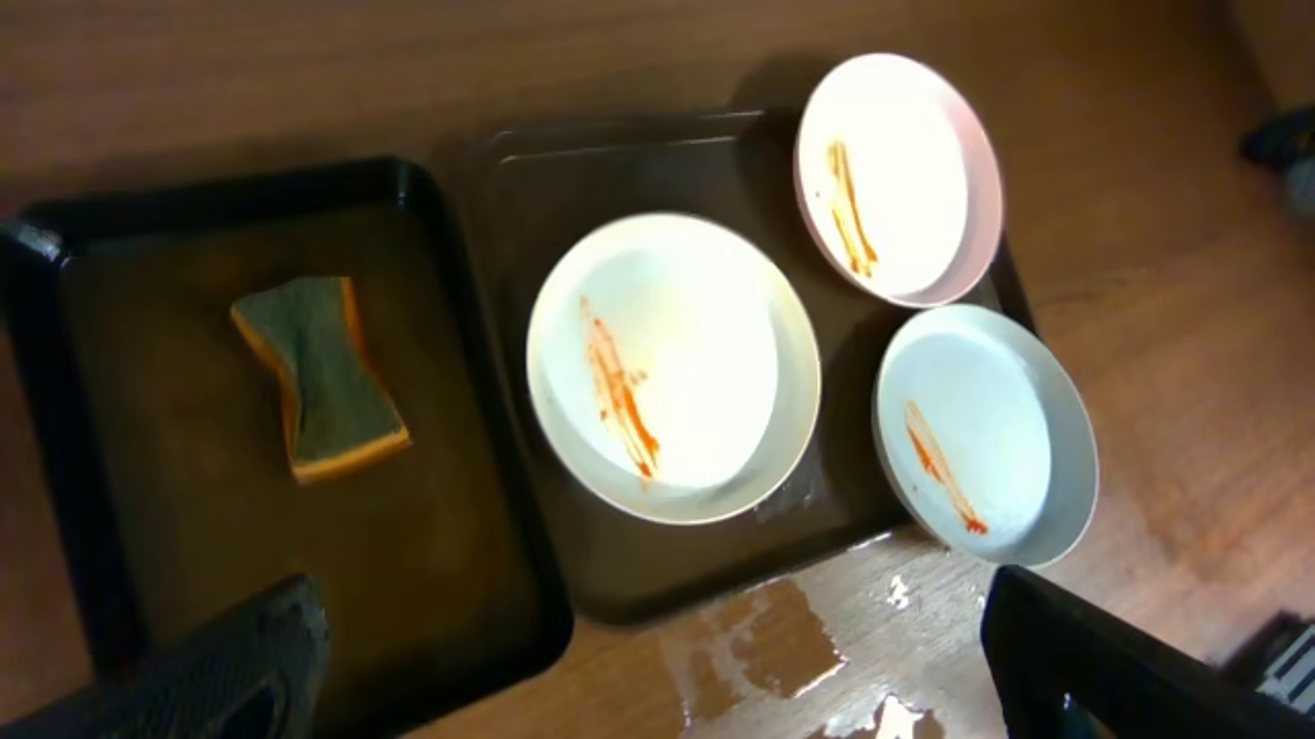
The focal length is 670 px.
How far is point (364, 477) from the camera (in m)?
0.342
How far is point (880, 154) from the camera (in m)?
0.508
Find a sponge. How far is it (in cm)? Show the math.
Position in the image: (317, 378)
Edges: (285, 283), (356, 469)
Apparent span = √((356 − 285)² + (469 − 283)²) = 199 px
Physical span ≈ 9.8 cm
Depth = focal length × physical span ÷ apparent span = 670 × 9.8 ÷ 199 = 33.0 cm
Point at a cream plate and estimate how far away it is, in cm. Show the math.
Position in the image: (674, 368)
Edges: (672, 214), (672, 524)
Apparent span = 524 − 214 = 310 px
Physical span ≈ 18.9 cm
Depth = focal length × physical span ÷ apparent span = 670 × 18.9 ÷ 310 = 40.8 cm
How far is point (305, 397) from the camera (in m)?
0.320
